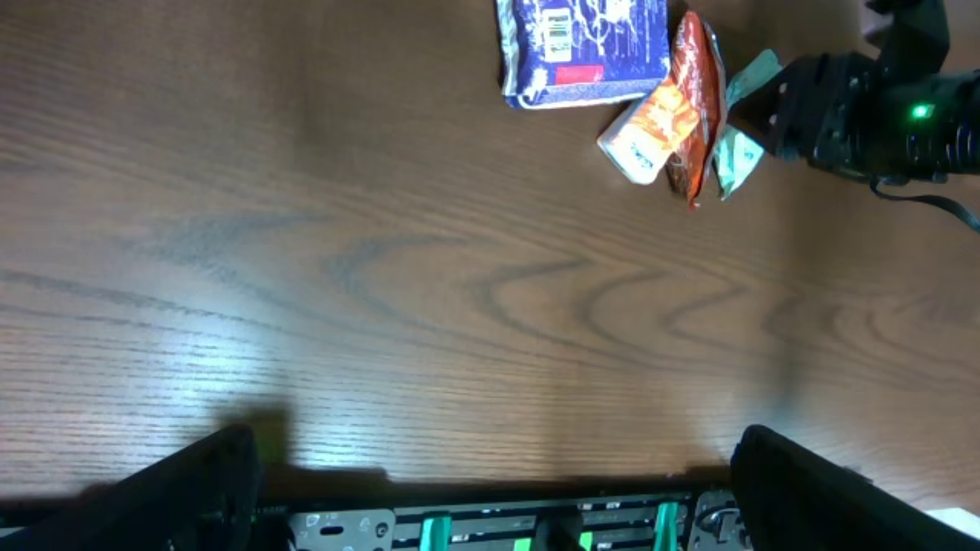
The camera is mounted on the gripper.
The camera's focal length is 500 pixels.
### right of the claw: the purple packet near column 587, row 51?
Yep.

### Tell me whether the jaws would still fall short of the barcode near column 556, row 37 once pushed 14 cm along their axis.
Yep.

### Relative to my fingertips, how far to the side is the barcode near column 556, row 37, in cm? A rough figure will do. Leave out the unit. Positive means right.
4

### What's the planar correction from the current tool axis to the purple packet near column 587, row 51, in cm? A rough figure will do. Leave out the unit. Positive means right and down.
(7, -6)

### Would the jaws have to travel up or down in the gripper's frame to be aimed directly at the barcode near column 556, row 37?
up

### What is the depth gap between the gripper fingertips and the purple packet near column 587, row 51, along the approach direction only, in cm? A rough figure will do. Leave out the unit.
31

